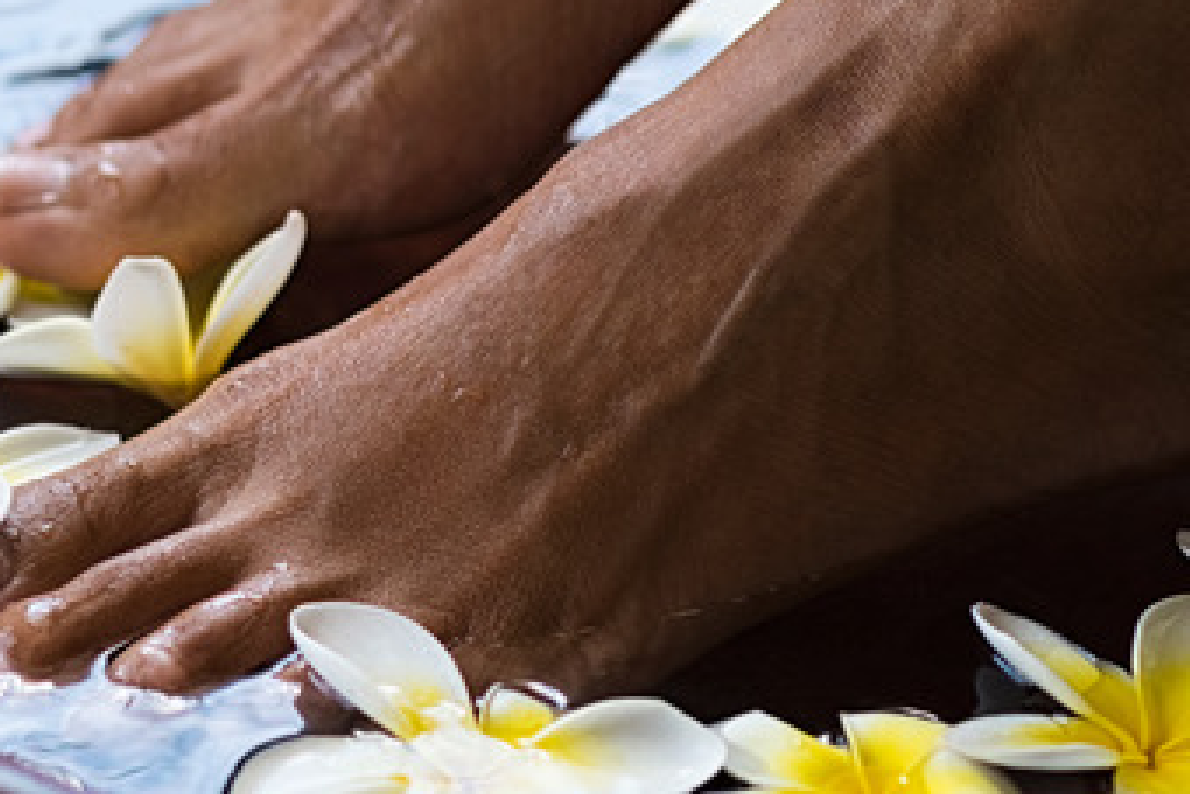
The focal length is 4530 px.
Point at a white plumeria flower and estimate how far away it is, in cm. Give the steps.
Location: (460, 746)
Edge pixels: (253, 753), (719, 767)
Apparent size = √((719 − 253)² + (767 − 753)²) = 466 px
Real size ≈ 6.5 cm
Depth = focal length × real size / apparent size = 4530 × 6.5 / 466 = 63.2 cm
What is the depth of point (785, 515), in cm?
67.4
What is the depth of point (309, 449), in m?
0.68
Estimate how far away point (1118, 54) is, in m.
0.66
